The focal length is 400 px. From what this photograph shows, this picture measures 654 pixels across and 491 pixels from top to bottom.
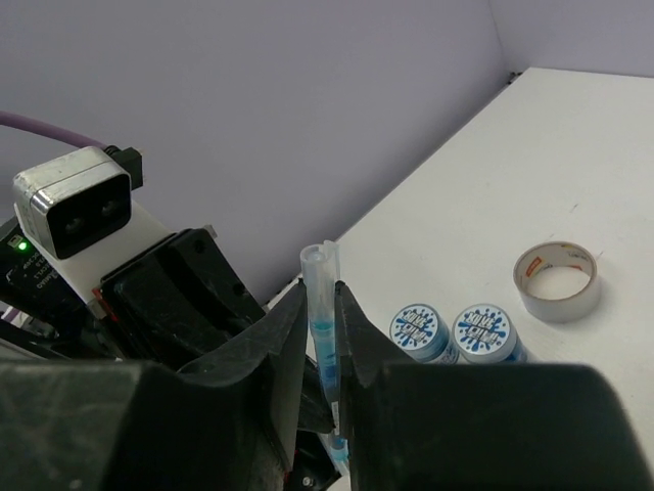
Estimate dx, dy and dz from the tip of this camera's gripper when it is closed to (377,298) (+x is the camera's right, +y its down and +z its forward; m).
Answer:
(0.070, 0.067, 0.469)

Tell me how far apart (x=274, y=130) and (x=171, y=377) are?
0.660 meters

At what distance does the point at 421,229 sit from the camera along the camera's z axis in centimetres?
66.2

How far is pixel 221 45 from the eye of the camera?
57.9 cm

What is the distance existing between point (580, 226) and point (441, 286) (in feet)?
0.640

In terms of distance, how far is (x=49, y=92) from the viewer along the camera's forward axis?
512 millimetres

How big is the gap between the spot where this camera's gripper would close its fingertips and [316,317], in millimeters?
9

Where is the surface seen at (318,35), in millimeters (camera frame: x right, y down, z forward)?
(-28, -330, 637)

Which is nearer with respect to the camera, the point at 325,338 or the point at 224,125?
the point at 325,338

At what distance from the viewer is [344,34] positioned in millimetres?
655

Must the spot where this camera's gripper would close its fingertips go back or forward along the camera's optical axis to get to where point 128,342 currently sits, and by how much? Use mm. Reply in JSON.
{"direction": "forward", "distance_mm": 53}

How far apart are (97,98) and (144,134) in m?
0.072

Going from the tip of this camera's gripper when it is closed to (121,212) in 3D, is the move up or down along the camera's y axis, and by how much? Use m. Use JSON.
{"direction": "up", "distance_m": 0.034}

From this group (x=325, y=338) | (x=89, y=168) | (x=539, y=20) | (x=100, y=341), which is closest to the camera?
(x=325, y=338)

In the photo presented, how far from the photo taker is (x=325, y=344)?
0.152 meters

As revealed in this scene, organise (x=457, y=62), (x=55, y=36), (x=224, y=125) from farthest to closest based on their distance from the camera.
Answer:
(x=457, y=62)
(x=224, y=125)
(x=55, y=36)

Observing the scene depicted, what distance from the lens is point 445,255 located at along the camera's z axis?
1.979ft

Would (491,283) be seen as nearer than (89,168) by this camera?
No

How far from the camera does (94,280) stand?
7.76 inches

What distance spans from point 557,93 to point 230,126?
566 millimetres

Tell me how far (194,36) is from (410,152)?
1.463 feet

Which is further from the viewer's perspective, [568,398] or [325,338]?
[325,338]

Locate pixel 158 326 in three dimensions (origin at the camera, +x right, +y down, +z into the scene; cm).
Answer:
(-8.4, 4.0, 18.9)

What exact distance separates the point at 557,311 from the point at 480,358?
0.353ft

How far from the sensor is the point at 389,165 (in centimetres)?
80.2

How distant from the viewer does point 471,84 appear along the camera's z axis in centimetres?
81.6

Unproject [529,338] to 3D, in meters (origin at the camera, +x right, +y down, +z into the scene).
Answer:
(0.224, 0.111, 0.461)
